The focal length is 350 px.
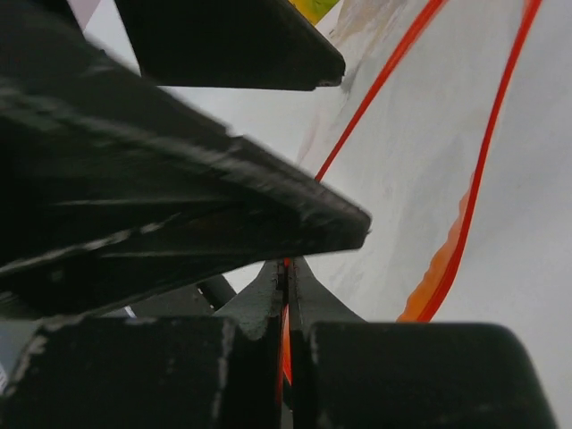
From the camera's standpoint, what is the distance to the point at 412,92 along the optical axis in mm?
378

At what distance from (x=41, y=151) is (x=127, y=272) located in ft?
0.123

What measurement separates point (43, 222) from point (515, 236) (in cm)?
38.1

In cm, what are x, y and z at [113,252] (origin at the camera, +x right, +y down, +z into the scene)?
(-4.7, 0.9, 9.4)

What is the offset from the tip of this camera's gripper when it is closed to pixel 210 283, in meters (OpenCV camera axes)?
(-0.110, 0.076, 0.337)

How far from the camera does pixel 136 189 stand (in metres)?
0.081

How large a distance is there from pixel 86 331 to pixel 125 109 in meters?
0.042

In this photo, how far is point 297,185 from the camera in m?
0.085

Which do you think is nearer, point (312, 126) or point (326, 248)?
point (326, 248)

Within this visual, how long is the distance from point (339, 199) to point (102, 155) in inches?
2.28

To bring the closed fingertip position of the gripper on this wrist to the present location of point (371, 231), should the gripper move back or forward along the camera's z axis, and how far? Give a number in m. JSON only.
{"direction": "forward", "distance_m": 0.247}

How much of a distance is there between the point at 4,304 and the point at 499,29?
43.5 centimetres

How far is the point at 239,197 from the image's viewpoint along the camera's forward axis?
0.085 metres

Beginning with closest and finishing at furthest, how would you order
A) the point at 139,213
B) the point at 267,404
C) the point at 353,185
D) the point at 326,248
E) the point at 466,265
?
the point at 267,404 < the point at 139,213 < the point at 326,248 < the point at 466,265 < the point at 353,185

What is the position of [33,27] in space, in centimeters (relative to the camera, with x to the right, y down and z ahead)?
(-4.0, -3.0, 5.4)

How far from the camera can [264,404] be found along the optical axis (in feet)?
0.205

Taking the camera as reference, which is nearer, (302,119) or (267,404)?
(267,404)

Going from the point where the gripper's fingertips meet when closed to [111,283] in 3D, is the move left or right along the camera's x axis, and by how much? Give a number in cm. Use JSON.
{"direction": "left", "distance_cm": 4.7}

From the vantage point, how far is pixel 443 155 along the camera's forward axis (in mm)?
365

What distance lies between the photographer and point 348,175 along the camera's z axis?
1.335 feet

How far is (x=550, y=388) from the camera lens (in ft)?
1.080

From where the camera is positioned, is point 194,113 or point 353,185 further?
point 353,185

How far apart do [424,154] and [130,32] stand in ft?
1.047

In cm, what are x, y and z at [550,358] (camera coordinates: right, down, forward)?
(24.8, 13.5, 32.8)

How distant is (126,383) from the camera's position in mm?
31

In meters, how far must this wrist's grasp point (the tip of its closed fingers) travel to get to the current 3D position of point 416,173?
0.273

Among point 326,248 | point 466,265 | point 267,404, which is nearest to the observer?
point 267,404
